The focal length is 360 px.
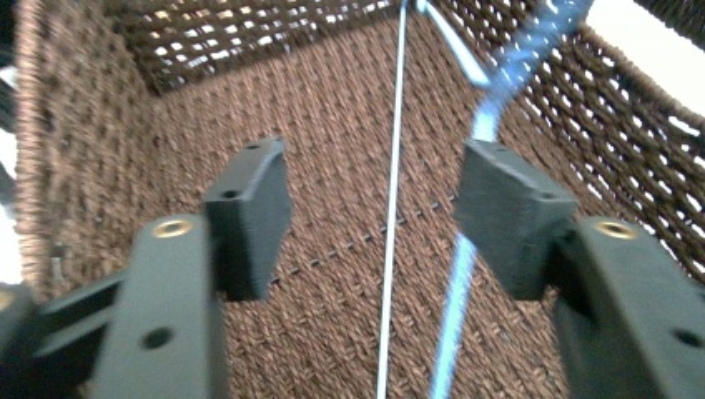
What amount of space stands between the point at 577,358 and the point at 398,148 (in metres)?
0.188

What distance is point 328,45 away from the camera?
0.294 meters

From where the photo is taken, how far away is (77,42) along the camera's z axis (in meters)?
0.188

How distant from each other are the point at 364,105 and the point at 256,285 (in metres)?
0.202

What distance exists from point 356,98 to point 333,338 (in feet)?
0.547

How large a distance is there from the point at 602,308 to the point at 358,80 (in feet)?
0.799

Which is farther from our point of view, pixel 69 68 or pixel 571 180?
pixel 571 180

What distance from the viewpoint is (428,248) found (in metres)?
0.213

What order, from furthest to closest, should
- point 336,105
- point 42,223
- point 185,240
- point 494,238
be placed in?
1. point 336,105
2. point 42,223
3. point 494,238
4. point 185,240

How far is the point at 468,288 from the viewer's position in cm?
20.2

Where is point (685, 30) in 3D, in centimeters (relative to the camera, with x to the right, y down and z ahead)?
(14.8, -7.5, 15.9)

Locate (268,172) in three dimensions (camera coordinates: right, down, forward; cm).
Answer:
(-2.2, -0.7, 9.4)

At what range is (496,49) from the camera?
10.75 inches

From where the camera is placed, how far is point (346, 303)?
0.200 m

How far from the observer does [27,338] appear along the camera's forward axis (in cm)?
6.3

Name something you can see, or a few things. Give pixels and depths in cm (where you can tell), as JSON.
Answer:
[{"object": "grey wire", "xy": [393, 206]}, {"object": "blue rod", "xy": [486, 125], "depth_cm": 25.3}, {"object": "basket floor", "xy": [333, 167], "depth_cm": 24.0}]

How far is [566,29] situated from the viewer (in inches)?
8.45

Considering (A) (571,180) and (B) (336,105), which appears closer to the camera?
(A) (571,180)
